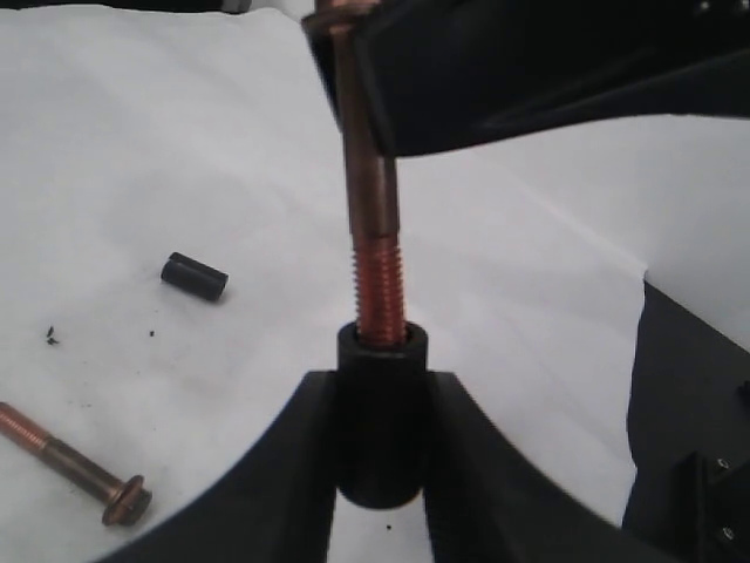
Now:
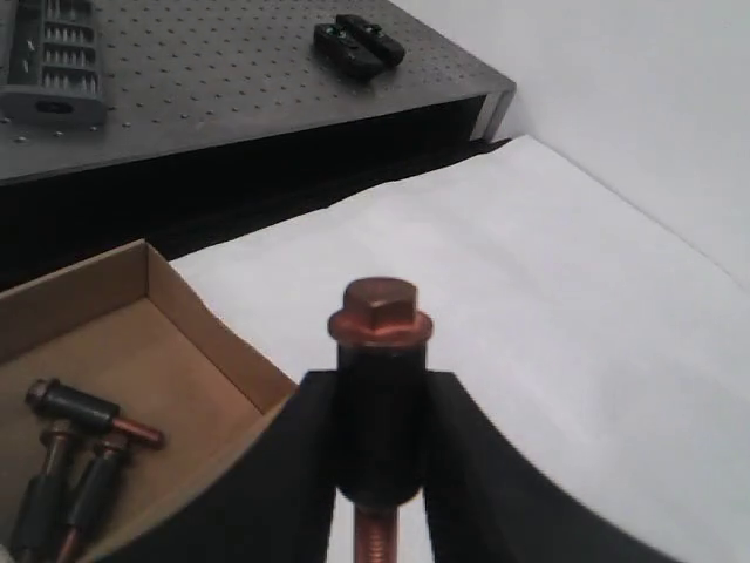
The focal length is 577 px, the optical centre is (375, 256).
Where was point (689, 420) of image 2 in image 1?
hidden
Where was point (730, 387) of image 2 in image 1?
[423, 203]
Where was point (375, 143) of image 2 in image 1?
out of view
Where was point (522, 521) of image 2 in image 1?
on the gripper
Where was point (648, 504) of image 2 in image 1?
[327, 264]
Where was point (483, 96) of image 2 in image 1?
out of view
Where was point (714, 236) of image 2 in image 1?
hidden
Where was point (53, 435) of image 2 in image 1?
out of view
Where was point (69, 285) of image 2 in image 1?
out of view
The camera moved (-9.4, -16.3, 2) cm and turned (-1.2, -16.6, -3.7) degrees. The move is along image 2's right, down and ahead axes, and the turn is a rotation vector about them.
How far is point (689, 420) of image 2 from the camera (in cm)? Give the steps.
In image 1: hidden, so can't triangulate
Estimated depth: about 44.6 cm
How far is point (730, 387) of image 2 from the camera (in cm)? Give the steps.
In image 1: (423, 203)
Lens distortion: small
Corrected for the turn = (423, 203) rotated by (1.2, 16.6, 3.7) degrees = (605, 196)
Shift in y = 196 - 387 = -191 px
Pixels from centre = 196 - 256 = -60 px
Depth = (focal length * move down - pixels from centre * move ahead) / shift = (577 * (-16.3) - (-60) * 2) / (-191) = (-9405.1 - (-120)) / (-191) = -9285.1 / (-191) = 48.6 cm
